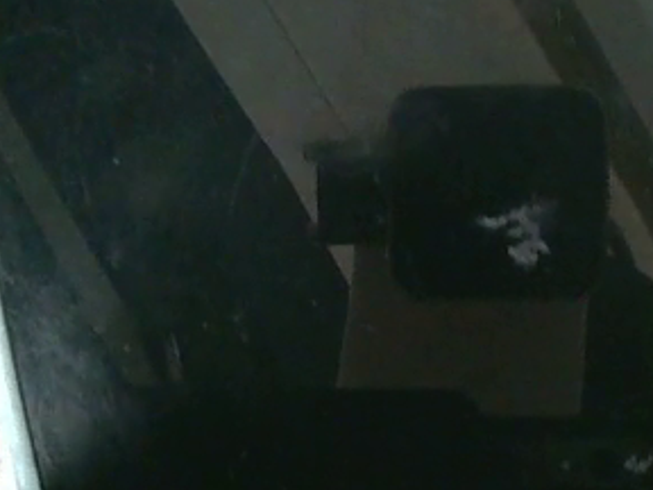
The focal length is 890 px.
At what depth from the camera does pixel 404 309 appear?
0.091 metres

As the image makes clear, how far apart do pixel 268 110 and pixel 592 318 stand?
40mm

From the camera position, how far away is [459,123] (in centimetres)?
9.0

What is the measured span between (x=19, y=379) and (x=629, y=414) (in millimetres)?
64

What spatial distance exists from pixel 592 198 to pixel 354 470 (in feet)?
0.121

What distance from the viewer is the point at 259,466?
0.093m

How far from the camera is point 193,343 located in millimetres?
94

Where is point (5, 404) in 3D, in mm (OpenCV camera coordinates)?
(-35, 18, 104)

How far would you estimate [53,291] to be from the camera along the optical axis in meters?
0.097

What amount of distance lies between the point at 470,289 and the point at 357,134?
0.020m

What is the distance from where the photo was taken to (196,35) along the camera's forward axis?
0.312 ft

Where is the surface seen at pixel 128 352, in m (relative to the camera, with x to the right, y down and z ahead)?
(-0.020, 0.011, 0.095)

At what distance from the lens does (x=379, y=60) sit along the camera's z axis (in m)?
0.092

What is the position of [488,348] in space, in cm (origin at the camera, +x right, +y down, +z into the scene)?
(1.7, 1.1, 9.0)

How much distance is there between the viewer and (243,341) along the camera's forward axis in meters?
0.093

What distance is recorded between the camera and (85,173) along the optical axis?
0.096 m

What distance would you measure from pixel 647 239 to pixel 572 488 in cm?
2.7
